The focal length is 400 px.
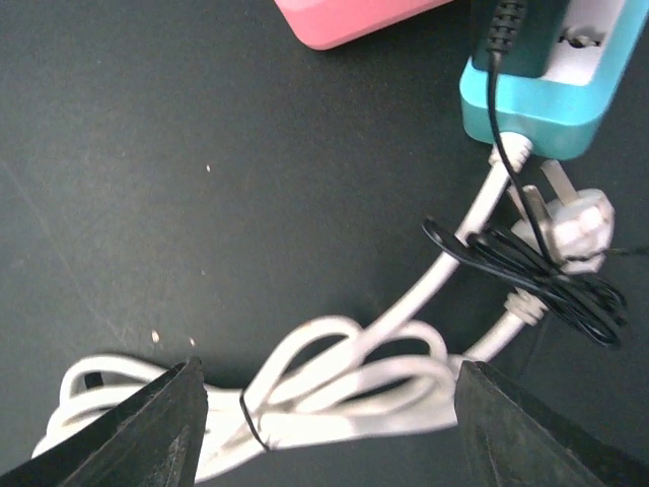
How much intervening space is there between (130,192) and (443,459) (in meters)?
0.183

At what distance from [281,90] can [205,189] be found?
5.6 cm

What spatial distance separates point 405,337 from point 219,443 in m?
0.086

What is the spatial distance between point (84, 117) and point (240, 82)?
0.245 ft

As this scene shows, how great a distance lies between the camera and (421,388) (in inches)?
6.10

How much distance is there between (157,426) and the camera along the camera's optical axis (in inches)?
2.94

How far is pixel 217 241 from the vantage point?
17.8 centimetres

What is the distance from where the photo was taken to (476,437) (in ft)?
0.277

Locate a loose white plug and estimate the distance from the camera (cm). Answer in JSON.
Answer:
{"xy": [578, 218], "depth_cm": 13.8}

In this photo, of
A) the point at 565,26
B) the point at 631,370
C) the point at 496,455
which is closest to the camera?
the point at 496,455

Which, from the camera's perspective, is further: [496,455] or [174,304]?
[174,304]

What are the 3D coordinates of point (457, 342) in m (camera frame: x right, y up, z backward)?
(0.059, -0.042, -0.171)

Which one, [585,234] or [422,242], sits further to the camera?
[422,242]

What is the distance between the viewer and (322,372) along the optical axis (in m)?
0.152

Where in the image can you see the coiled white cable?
[355, 375]

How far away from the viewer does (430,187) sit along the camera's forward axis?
174 mm

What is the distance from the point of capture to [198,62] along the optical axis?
0.180 metres

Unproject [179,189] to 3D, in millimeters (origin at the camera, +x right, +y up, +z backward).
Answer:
(-63, 25, -179)

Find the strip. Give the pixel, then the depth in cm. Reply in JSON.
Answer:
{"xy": [549, 101], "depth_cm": 13.3}

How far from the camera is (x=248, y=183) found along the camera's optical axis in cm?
17.8
